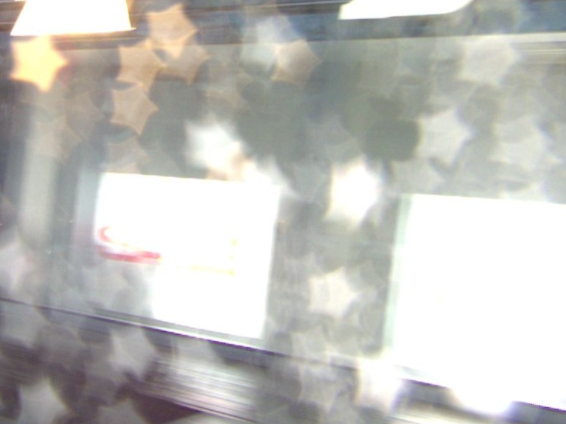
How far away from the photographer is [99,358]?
6.58 m

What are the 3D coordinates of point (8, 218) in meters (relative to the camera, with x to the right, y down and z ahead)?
(-4.42, 0.07, 11.70)

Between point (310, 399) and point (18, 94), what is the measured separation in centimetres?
698

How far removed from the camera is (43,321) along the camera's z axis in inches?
438

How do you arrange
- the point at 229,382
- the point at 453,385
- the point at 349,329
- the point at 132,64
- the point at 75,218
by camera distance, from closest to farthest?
the point at 132,64 → the point at 229,382 → the point at 453,385 → the point at 75,218 → the point at 349,329

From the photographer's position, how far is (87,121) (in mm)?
12799

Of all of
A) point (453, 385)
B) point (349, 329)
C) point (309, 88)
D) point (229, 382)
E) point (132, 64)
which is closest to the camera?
point (132, 64)

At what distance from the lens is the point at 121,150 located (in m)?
6.69

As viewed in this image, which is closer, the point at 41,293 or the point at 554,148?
the point at 554,148

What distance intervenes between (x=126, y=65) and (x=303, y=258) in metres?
3.82

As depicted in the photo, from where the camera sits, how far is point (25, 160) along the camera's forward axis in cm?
1198

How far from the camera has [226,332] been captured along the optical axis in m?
10.1

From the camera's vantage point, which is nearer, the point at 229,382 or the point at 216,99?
the point at 216,99

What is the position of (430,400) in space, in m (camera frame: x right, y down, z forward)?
(1.64, 2.10, 9.16)

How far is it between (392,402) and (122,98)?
457cm

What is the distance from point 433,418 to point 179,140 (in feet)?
15.9

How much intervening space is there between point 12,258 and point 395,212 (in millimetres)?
6048

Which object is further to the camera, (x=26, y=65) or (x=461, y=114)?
(x=26, y=65)

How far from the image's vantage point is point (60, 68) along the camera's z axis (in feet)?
40.4

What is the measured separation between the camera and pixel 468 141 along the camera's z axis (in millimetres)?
10506

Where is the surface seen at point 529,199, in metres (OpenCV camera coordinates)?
(2.95, -0.13, 10.17)

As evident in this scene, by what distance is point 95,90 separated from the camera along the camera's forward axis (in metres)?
12.8

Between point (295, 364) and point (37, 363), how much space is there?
162 inches
